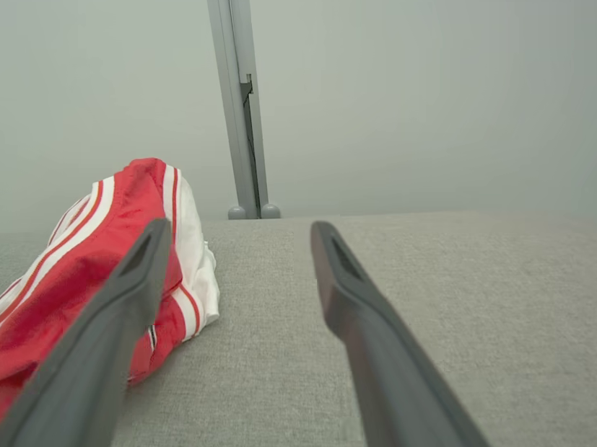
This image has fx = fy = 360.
Find the depth of the spot at (583, 153). Reply in plain English.
The distance from the camera to the spot at (583, 153) is 662mm.
the spot at (177, 412) further from lens than the spot at (216, 22)
Answer yes or no.
no
Is distance camera to the spot at (292, 9) smaller than 1100mm? Answer yes or no.
yes
